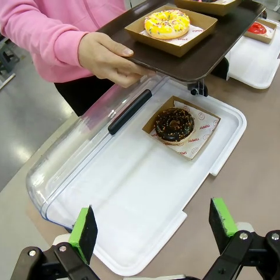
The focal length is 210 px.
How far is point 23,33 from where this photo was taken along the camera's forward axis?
0.414 meters

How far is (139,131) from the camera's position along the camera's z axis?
0.532 metres

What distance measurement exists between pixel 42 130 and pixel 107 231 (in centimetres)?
173.7

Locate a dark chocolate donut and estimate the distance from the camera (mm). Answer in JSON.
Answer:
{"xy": [173, 124], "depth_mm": 492}

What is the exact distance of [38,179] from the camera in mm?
313

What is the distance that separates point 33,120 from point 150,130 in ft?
6.166

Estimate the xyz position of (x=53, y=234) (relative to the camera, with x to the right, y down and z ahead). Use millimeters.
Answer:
(-204, 220, 435)

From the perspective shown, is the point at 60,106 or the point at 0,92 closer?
the point at 60,106

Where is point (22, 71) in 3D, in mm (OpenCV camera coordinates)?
(-1688, -983, 2599)

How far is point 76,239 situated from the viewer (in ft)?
0.332

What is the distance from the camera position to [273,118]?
473 mm

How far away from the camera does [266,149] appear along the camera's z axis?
0.438 meters

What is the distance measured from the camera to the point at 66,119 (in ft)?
6.238

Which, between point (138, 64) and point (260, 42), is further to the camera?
point (260, 42)

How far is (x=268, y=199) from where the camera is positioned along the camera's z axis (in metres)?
0.381

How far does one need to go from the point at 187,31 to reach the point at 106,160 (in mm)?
343

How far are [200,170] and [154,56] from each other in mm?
255

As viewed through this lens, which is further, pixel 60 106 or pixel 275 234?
pixel 60 106
